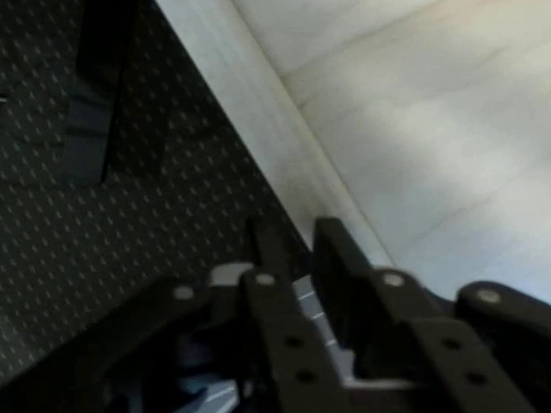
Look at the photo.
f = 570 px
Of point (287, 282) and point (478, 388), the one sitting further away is point (287, 282).
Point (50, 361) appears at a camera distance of 94 mm.
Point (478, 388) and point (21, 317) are 1081 mm apart.
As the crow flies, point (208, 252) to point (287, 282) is 843 mm.
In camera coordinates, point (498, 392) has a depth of 91 mm.
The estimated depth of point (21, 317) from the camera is 1029 mm.
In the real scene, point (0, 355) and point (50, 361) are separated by 1109 mm, point to point.
